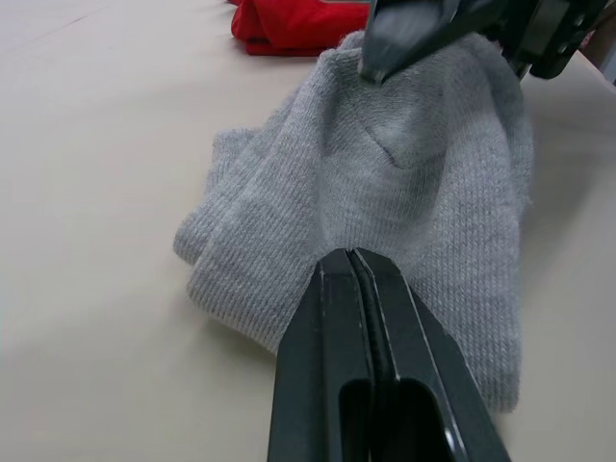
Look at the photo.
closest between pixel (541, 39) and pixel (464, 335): Pixel (464, 335).
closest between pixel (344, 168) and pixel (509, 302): Pixel (509, 302).
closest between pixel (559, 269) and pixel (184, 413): Pixel (184, 413).
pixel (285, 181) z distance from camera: 4.0 inches.
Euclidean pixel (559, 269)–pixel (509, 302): 1.9 inches.
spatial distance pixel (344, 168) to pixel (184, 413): 3.3 inches.
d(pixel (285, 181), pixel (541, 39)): 4.7 inches.
